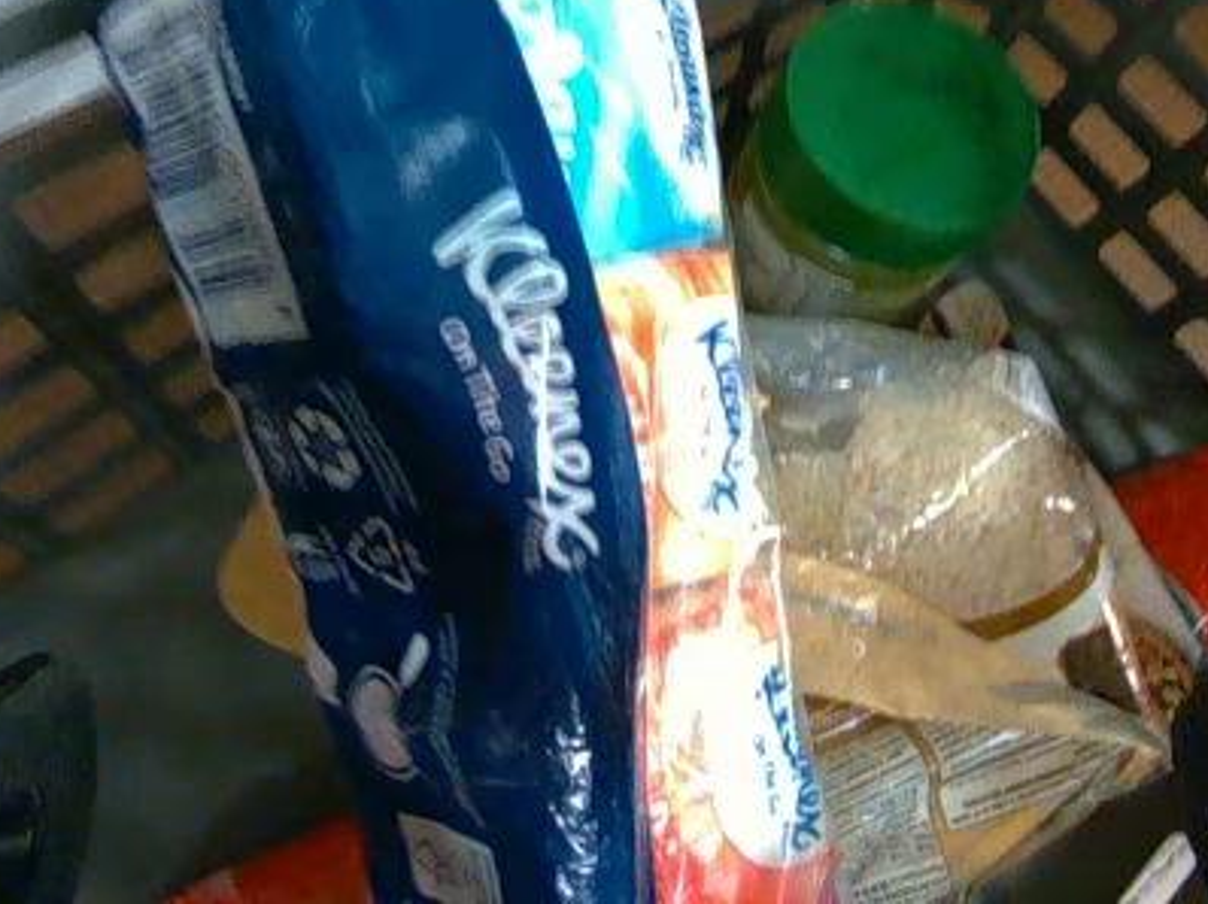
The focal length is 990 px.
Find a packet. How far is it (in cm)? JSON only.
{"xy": [408, 59], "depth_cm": 12.0}
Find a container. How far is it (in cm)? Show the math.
Location: (884, 162)
Edge pixels: (759, 118), (990, 233)
Size in the image = √((990 − 759)² + (233 − 118)²) = 258 px
True size ≈ 6.3 cm
Depth = focal length × true size ÷ size in the image = 990 × 6.3 ÷ 258 = 24.2 cm
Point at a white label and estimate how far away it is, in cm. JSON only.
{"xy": [447, 844], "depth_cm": 14.3}
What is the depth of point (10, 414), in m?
0.19
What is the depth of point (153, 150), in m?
0.13
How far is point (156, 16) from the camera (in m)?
0.12
